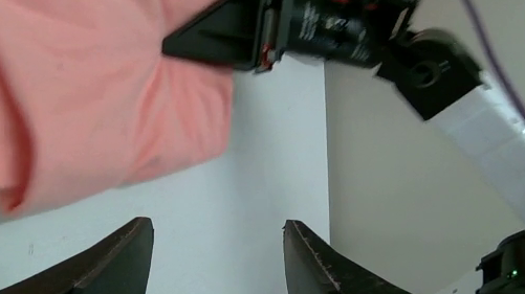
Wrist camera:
the pink cloth at x=67, y=107 lateral position vs fingertips - left 10.4 centimeters
forward reach from the jaw tips to the pink cloth at x=67, y=107 - 12.8 centimeters
